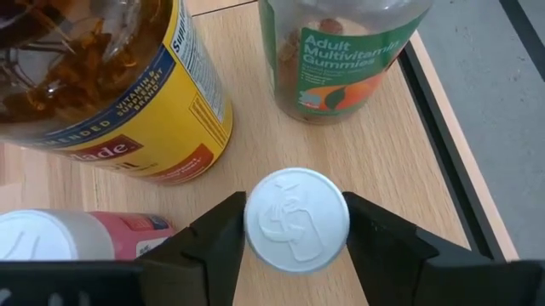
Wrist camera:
grip width for the white-capped bottle at [296, 218] - 0.033 metres
the white-capped bottle at [296, 218] camera distance - 0.086 metres
3D dist the amber bottle at [103, 85] to the white-capped bottle at [296, 218] - 0.064 metres
